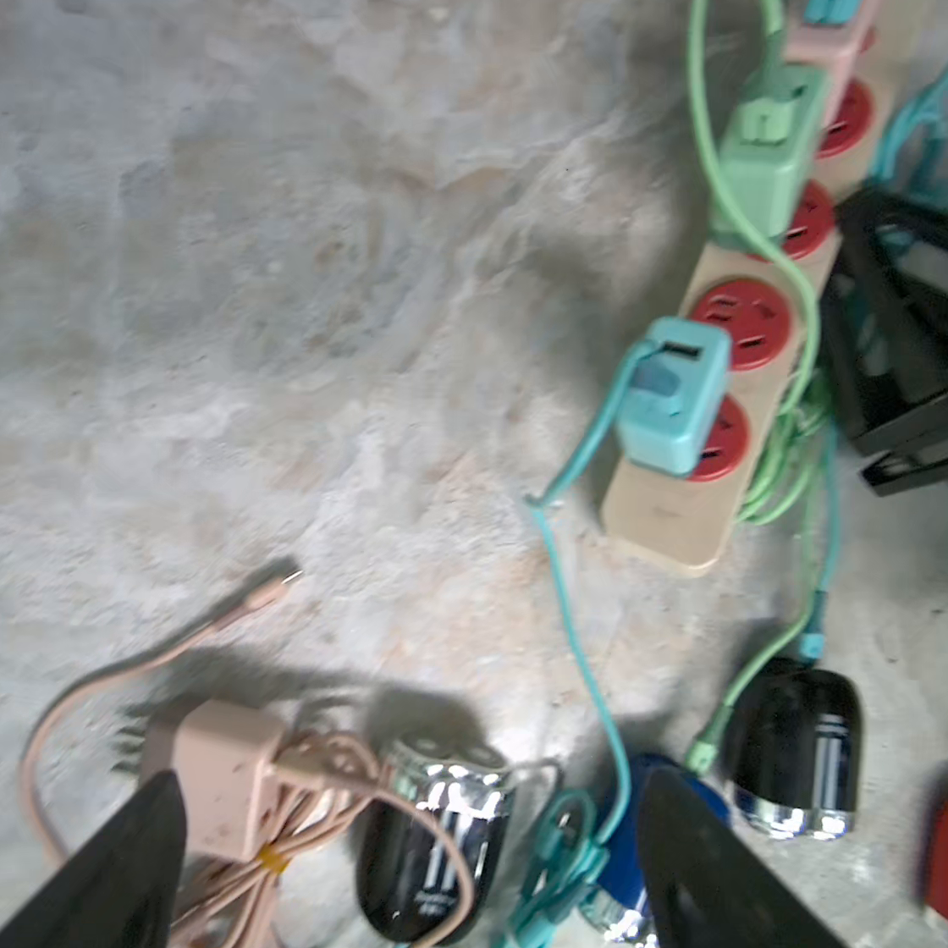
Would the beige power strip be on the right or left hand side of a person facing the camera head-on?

left

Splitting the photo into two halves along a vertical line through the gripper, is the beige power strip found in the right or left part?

right

